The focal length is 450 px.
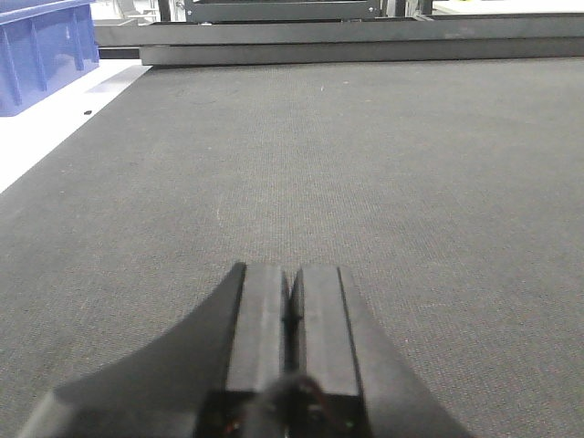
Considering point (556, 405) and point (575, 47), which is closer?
point (556, 405)

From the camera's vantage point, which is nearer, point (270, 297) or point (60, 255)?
point (270, 297)

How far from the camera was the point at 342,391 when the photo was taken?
71 millimetres

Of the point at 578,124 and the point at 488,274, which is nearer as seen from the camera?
the point at 488,274

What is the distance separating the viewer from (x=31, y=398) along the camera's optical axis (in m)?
0.241

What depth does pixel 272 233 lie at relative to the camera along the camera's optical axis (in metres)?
0.380

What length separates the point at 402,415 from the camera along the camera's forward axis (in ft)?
0.211

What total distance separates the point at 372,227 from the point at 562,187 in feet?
0.677

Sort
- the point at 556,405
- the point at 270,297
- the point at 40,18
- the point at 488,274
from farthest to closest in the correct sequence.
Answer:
the point at 40,18 → the point at 488,274 → the point at 556,405 → the point at 270,297

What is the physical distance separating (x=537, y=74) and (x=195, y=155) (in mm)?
675

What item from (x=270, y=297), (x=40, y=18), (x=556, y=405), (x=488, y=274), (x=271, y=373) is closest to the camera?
(x=271, y=373)

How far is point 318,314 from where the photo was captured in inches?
3.64

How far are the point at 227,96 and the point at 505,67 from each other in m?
0.549

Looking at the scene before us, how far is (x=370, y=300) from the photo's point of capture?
30.0 cm

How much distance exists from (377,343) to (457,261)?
27.6cm

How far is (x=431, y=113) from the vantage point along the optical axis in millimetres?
652

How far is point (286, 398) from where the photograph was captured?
7.4 centimetres

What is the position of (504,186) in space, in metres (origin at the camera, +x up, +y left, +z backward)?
(0.012, -0.218, -0.444)

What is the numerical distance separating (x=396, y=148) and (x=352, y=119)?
11.9 centimetres

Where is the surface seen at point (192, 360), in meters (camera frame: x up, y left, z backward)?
(-0.026, 0.014, -0.073)

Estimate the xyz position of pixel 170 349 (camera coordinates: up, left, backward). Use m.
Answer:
(-0.026, 0.019, -0.077)

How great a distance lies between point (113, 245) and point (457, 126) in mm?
457

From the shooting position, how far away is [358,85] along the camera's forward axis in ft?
2.640
